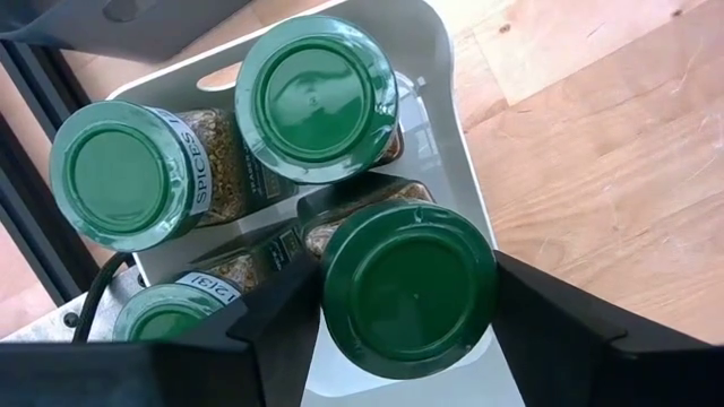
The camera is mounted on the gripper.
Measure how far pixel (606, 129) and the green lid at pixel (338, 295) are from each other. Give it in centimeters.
18.5 centimeters
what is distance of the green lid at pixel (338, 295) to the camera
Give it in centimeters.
8.7 centimeters
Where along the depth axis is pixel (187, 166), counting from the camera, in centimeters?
10.3 centimeters
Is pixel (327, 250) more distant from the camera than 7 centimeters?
Yes
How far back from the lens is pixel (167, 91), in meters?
0.139 meters
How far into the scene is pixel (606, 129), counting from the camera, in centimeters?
19.5 centimeters
